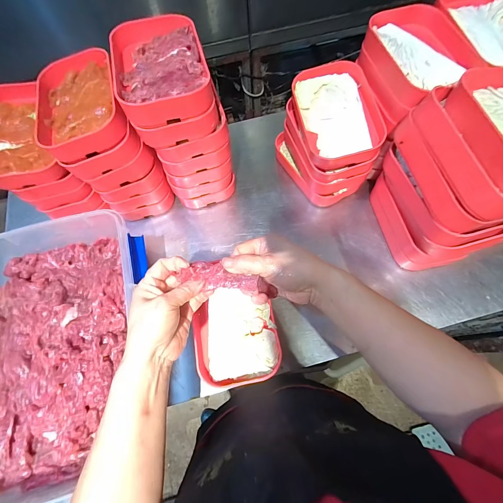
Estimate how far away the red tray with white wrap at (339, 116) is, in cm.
48.4
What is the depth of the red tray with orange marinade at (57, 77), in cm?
42.9
